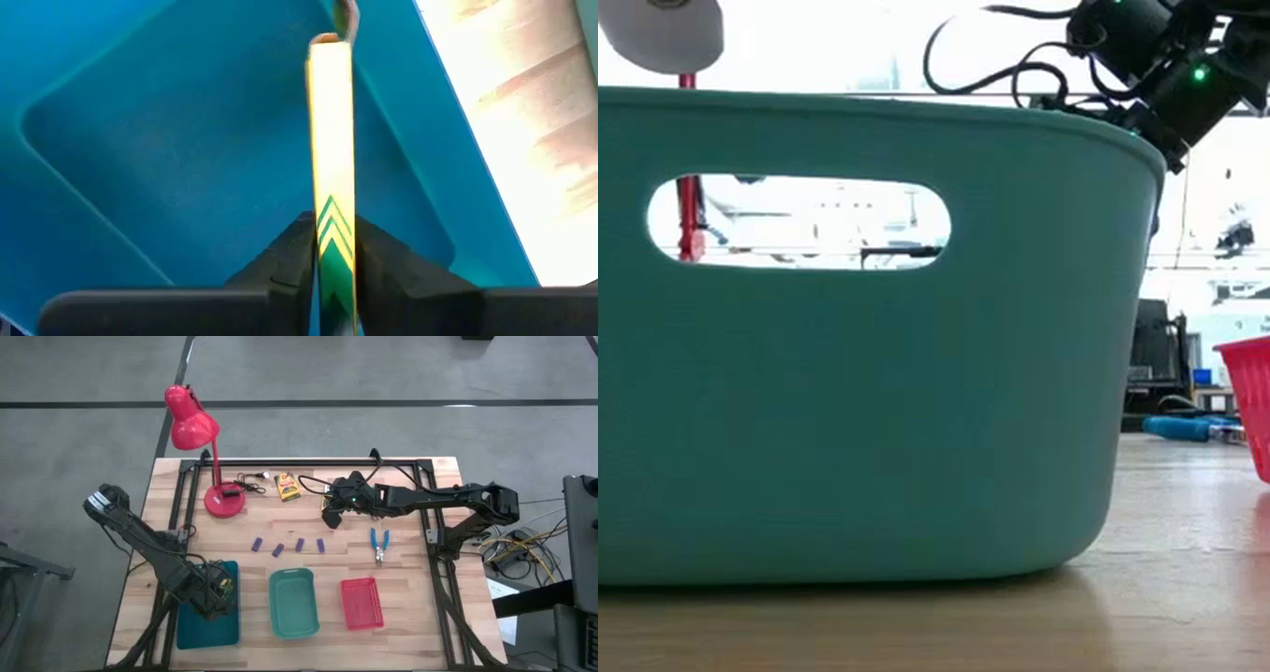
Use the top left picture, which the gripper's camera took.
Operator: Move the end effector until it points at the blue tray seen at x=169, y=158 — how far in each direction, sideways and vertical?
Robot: Translate 8.4cm to the left and 0.4cm up.
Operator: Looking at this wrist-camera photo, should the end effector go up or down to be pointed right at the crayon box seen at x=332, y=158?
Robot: Up from the camera's view.
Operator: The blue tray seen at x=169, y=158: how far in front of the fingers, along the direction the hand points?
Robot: About 6.4cm, forward only.
